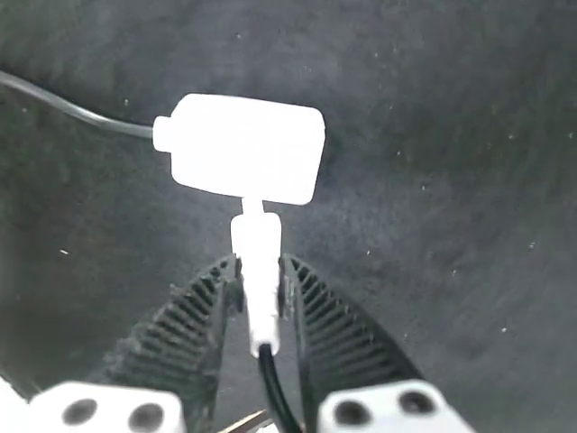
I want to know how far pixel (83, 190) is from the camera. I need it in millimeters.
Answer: approximately 166 mm
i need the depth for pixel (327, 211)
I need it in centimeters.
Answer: approximately 16.5 cm
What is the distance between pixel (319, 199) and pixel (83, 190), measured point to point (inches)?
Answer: approximately 3.8 in
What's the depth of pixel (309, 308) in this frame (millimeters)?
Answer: approximately 104 mm
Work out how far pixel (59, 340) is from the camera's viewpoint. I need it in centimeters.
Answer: approximately 21.7 cm
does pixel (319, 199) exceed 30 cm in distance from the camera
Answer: nope
